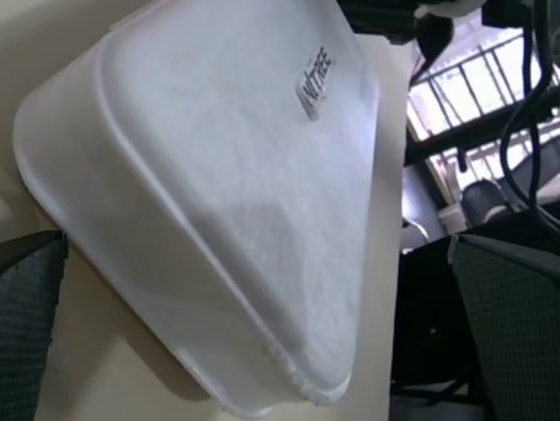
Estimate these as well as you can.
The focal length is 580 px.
3D distance between pixel (150, 394) and pixel (252, 351) (inches)	1.1
estimated depth of pixel (181, 410) (inches)	4.9
depth of pixel (261, 104) (inches)	5.2
pixel (181, 410) to pixel (261, 104) straight line (inches)	2.8
viewer distance to pixel (252, 64) (inches)	5.3
nearer to lens (pixel (150, 394) / pixel (182, 225))	pixel (182, 225)
3D dist pixel (297, 303) to pixel (252, 64) (inches)	2.3
measured depth of pixel (252, 351) (inches)	4.2
